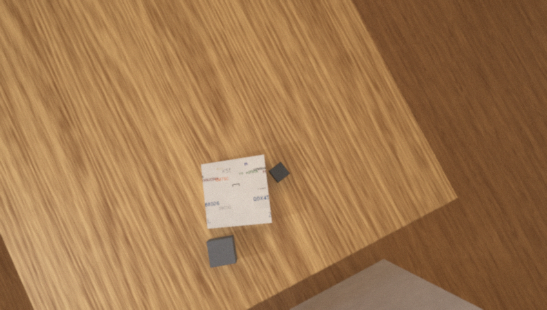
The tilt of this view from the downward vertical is 6°.
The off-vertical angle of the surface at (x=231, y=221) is 67°.
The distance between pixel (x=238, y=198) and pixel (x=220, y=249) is 3.8 in.
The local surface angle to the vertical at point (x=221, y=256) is 90°.
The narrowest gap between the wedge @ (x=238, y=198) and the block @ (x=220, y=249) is 0.7 in.
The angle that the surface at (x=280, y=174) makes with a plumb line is 90°.
